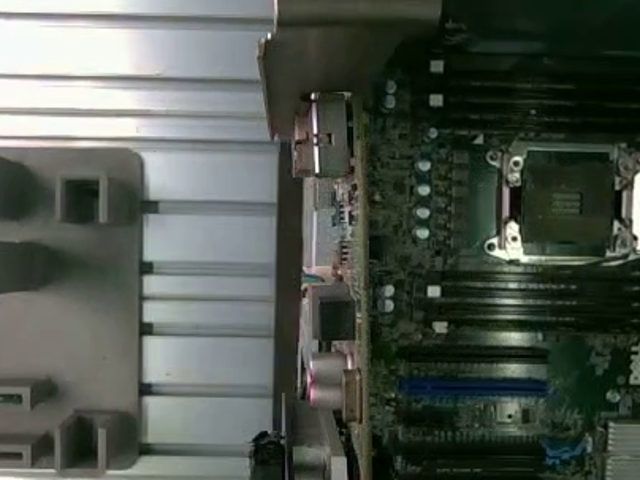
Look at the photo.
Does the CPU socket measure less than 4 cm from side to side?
no
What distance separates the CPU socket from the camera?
~38.7 cm
